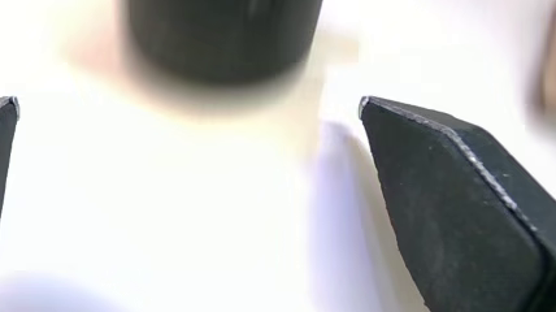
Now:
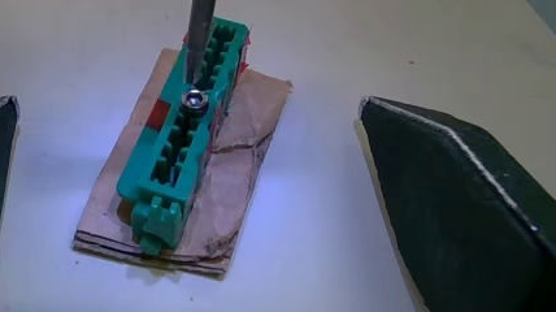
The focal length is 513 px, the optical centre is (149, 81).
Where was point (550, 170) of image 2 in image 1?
out of view
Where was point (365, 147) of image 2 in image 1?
moved
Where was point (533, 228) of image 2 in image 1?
on the gripper
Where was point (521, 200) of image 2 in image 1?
on the gripper
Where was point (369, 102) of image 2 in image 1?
on the gripper
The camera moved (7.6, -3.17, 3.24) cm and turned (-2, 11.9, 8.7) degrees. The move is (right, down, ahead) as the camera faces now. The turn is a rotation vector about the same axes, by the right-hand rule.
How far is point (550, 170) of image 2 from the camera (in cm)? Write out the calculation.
Match in image 1: out of view, so can't triangulate
Estimated depth ≈ 9.0 cm
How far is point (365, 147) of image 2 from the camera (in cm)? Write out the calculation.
Match in image 1: it moved, so can't triangulate
Estimated depth ≈ 9.8 cm
